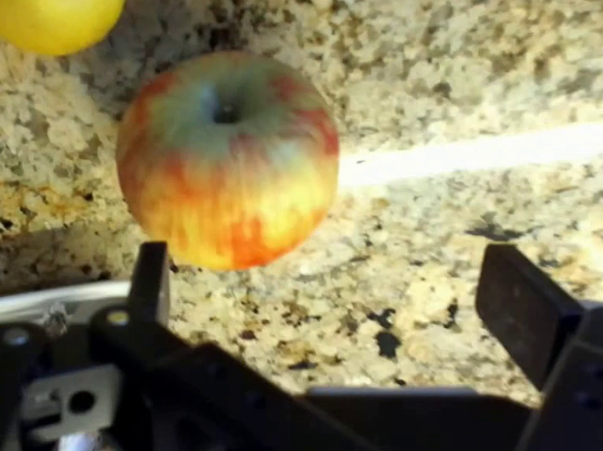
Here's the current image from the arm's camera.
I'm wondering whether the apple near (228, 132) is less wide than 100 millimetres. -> Yes.
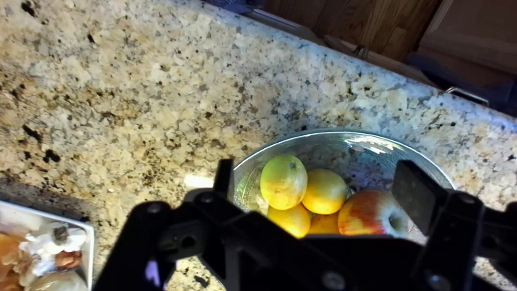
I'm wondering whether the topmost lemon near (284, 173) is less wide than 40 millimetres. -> No.
